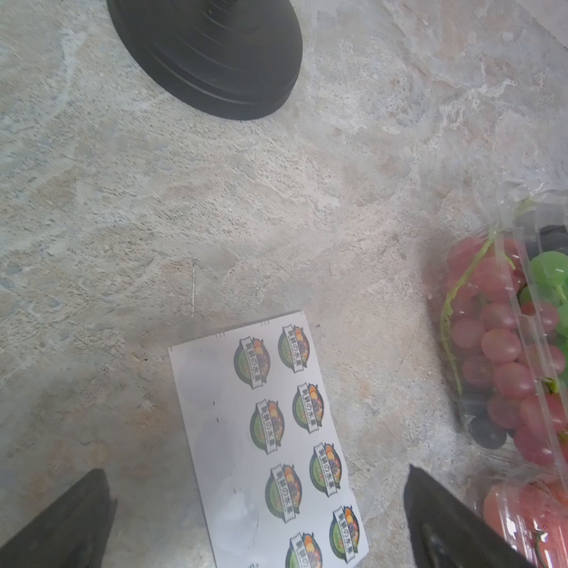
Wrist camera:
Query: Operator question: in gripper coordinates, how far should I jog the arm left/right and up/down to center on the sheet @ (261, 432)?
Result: right 0.1 centimetres and down 3.0 centimetres
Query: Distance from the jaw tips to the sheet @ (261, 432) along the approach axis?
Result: 4.2 centimetres
